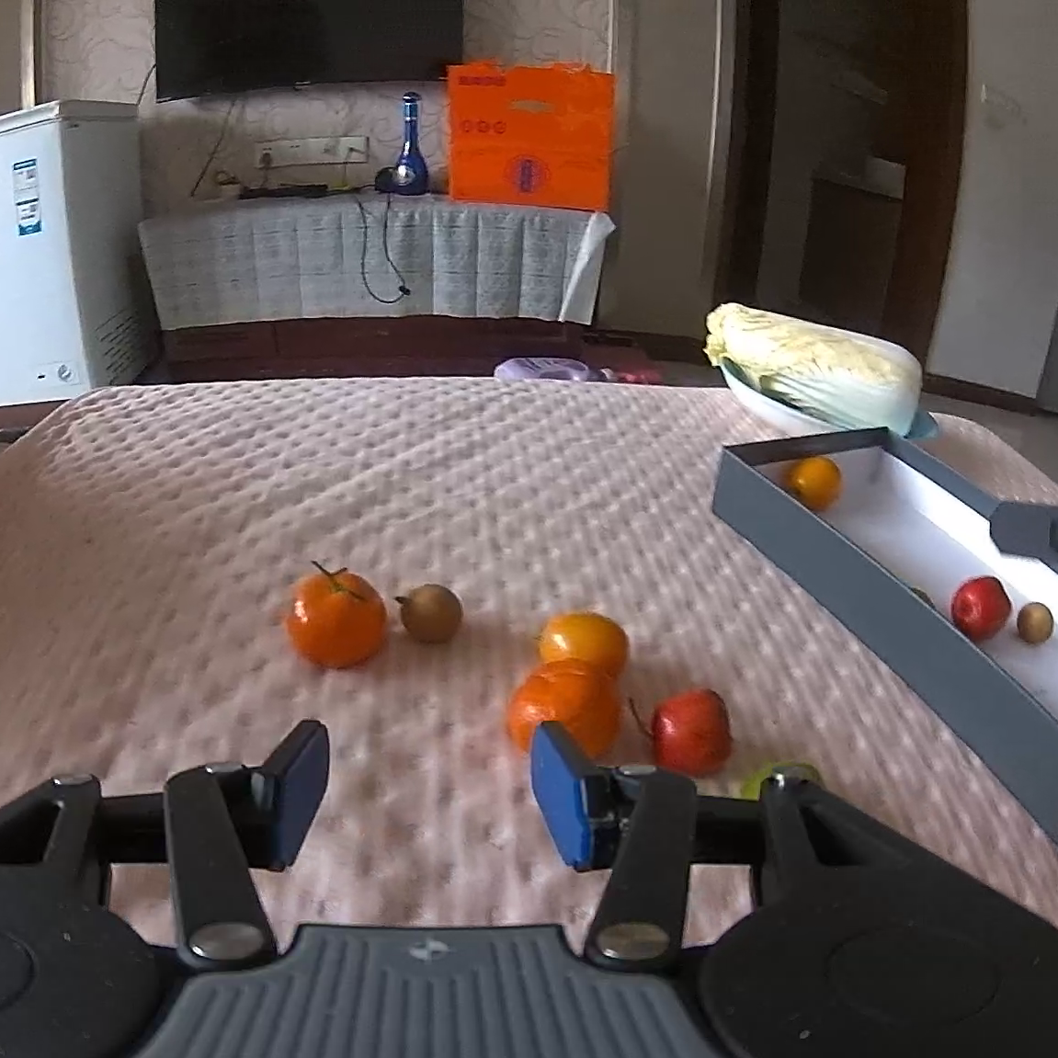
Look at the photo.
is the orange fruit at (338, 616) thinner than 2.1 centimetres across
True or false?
false
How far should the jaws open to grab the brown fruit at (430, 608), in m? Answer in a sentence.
The true width of the brown fruit at (430, 608) is 0.025 metres.
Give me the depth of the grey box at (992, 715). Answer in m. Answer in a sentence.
The grey box at (992, 715) has a depth from the camera of 0.210 metres.
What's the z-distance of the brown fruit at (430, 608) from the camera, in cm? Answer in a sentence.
From the lens, the brown fruit at (430, 608) is about 27.9 centimetres away.
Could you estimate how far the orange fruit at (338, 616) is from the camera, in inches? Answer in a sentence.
From the lens, the orange fruit at (338, 616) is about 10.3 inches away.
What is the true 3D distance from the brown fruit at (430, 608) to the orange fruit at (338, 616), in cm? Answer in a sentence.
The actual distance between the brown fruit at (430, 608) and the orange fruit at (338, 616) is close to 3.9 centimetres.
